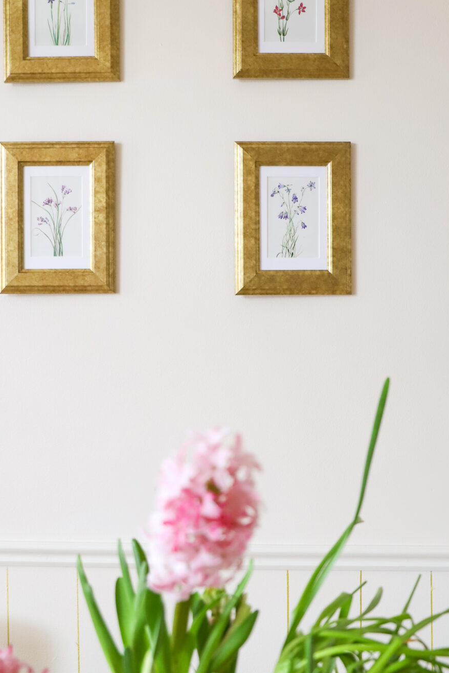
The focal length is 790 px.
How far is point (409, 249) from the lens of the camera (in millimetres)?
1703

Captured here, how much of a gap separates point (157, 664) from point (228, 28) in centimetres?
136

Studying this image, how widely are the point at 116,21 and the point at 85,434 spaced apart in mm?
892

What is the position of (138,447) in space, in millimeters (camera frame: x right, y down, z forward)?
(-187, 241, 1719)

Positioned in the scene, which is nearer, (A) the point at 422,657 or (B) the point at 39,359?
(A) the point at 422,657

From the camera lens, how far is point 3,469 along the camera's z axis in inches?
68.0

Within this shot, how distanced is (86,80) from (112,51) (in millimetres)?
83

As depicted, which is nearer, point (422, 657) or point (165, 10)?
point (422, 657)

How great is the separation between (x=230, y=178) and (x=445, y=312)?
545 mm

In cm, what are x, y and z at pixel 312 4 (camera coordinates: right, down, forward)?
(19, -71, 169)

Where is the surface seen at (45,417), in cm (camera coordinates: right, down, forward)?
(-39, 18, 172)

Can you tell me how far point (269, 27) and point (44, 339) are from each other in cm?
83

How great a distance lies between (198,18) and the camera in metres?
1.69

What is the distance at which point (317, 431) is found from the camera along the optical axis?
5.62 feet

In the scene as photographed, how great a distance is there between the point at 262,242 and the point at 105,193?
1.15 ft

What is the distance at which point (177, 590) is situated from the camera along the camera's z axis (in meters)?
0.62

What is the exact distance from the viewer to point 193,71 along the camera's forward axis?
169 cm

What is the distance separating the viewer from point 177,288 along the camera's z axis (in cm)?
171

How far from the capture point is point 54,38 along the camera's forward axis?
1.69m

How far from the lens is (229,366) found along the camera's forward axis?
5.61 feet
